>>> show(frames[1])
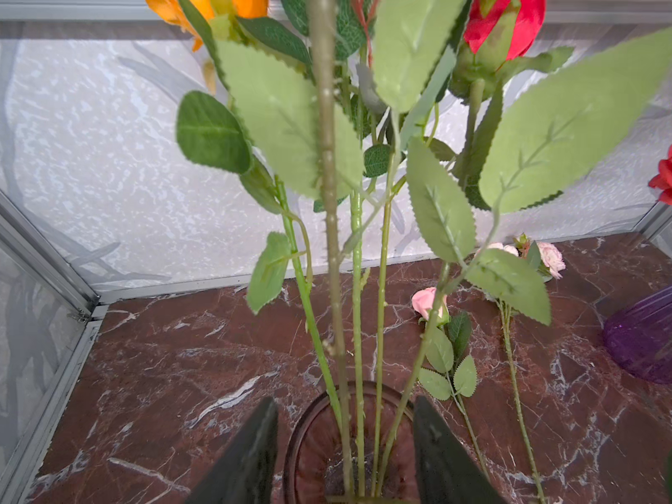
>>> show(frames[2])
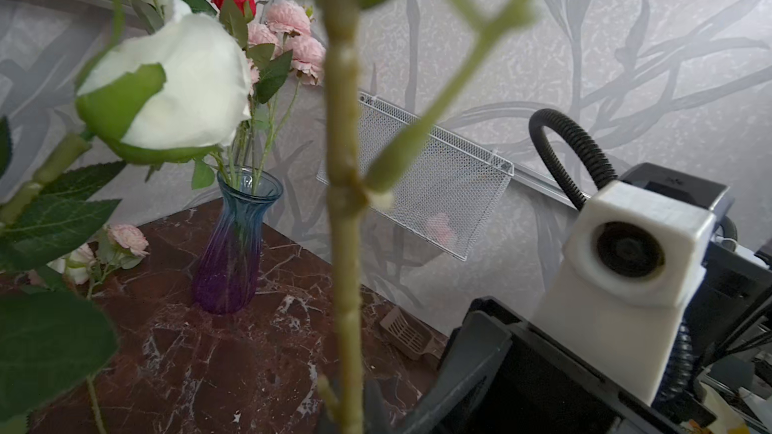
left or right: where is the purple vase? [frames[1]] right
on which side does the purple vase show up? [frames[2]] left
